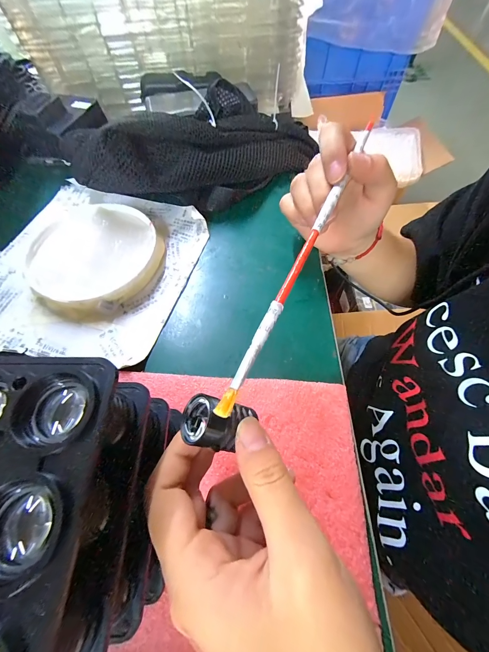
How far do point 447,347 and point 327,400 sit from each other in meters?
0.122

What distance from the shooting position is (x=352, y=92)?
3.456ft

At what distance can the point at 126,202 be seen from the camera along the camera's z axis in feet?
0.997

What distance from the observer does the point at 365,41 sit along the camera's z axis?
0.903 metres

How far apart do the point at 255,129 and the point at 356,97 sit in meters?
1.127

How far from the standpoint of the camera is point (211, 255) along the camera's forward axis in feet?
0.885

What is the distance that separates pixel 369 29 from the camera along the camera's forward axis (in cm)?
88.2

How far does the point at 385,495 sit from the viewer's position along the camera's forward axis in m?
0.278

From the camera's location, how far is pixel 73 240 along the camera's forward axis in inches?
10.34

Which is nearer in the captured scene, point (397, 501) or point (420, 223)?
point (397, 501)

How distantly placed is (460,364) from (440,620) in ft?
0.630

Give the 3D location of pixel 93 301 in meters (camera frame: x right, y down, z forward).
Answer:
(-0.128, -0.021, 0.224)

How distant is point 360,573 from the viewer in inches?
5.75

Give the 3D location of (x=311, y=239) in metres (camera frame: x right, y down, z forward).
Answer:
(0.040, -0.051, 0.157)

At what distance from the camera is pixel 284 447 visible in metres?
0.177

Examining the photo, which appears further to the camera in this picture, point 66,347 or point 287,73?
point 287,73

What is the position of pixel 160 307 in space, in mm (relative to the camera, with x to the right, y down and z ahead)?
(-76, -17, 238)

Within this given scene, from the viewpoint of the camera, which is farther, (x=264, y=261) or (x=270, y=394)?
(x=264, y=261)

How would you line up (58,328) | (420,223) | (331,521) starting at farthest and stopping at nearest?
1. (420,223)
2. (58,328)
3. (331,521)

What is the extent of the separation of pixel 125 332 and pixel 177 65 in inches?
13.92

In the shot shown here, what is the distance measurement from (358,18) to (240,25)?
0.934 meters

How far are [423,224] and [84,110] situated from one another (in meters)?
0.435

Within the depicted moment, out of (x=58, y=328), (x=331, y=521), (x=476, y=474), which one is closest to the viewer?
(x=331, y=521)
